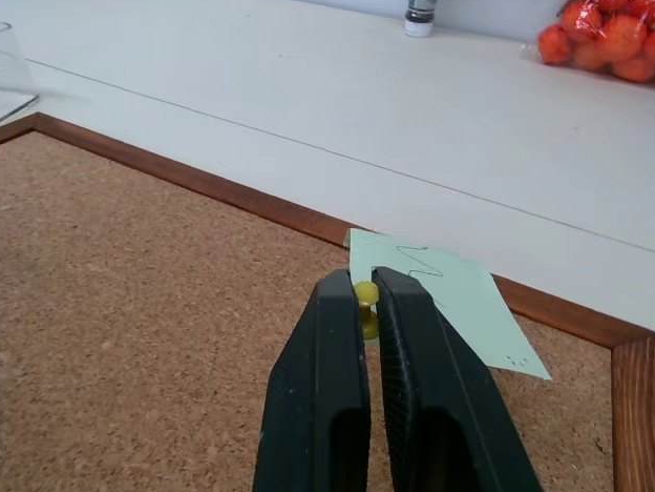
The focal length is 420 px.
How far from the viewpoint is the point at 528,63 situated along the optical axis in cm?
47.6

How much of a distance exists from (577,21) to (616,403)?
438mm

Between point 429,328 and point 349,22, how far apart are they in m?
0.580

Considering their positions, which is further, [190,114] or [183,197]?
[190,114]

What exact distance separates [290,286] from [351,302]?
0.356 ft

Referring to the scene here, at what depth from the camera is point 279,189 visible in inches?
10.16

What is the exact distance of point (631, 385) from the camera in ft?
0.508

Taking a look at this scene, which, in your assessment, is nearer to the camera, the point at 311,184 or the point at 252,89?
the point at 311,184

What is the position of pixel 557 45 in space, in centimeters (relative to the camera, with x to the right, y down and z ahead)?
(25.5, -22.2, 45.5)

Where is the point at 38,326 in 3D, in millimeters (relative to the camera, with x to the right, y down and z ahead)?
(-115, 32, 159)

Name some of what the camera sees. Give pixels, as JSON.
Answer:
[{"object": "flat pale-green square note", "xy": [451, 301]}, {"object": "yellow plastic pushpin", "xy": [364, 301]}]

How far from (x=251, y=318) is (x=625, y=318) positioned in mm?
176

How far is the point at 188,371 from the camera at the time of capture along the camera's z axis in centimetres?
14.9

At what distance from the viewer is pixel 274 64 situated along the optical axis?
420 millimetres

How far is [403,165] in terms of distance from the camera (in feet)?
0.951

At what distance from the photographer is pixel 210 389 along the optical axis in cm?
14.5

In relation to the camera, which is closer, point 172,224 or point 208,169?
point 172,224

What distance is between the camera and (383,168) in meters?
0.285
